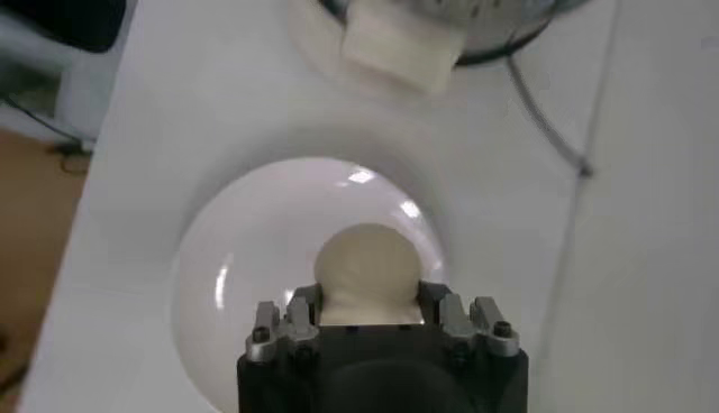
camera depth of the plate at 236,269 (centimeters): 42.1
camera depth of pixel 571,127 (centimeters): 52.4
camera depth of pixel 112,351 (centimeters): 39.7
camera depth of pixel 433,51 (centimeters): 26.6
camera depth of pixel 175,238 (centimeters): 41.2
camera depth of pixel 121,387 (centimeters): 39.8
